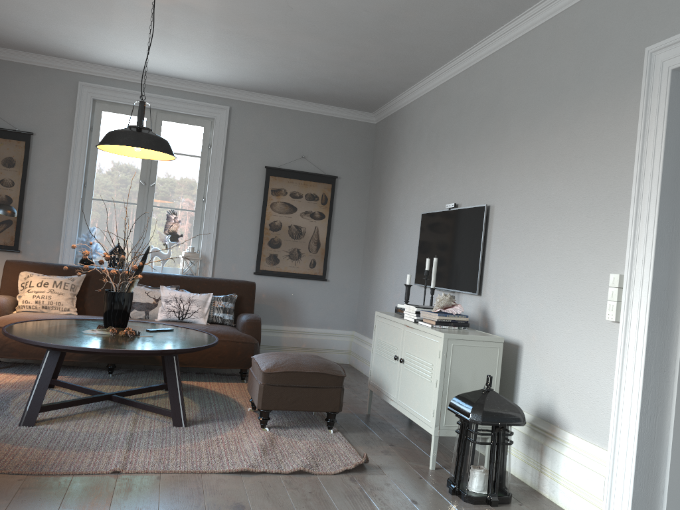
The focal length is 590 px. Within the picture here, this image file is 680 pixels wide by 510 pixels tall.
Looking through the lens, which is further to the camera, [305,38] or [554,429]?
[305,38]

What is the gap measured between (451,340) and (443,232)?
140 cm

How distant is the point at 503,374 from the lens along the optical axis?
11.7 feet

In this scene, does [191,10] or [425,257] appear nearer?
[191,10]

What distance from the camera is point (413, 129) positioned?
213 inches

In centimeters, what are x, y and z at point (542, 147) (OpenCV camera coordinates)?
(118, -60, 343)

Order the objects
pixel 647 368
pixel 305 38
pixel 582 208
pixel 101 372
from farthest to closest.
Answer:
pixel 101 372 → pixel 305 38 → pixel 582 208 → pixel 647 368

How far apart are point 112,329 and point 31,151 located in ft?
9.18

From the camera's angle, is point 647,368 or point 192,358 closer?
point 647,368

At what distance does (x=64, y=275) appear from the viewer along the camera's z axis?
5092mm

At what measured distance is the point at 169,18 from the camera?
432 cm

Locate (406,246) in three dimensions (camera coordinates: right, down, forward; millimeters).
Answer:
(594, -40, 5295)

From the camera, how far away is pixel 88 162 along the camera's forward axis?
5.76m

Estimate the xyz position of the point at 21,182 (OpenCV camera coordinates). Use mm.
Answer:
(-2982, -639, 5514)

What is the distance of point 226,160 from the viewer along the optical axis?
6.06 metres

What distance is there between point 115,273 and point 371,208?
3.20m

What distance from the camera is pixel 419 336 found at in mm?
3568

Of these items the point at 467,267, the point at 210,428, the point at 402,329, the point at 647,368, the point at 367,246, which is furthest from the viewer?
the point at 367,246

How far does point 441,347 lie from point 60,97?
4484mm

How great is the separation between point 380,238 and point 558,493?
3.39 metres

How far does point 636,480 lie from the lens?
2524 mm

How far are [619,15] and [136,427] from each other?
3.42 meters

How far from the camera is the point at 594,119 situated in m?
3.02
